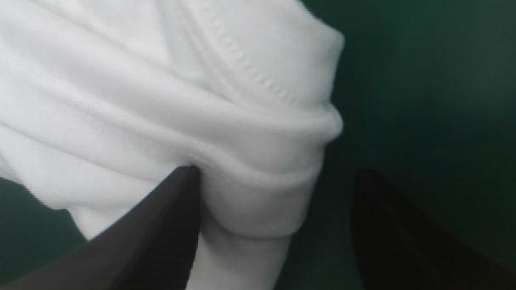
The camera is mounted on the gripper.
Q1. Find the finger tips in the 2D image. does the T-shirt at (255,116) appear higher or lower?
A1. Higher

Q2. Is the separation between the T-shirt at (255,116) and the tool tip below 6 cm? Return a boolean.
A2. True

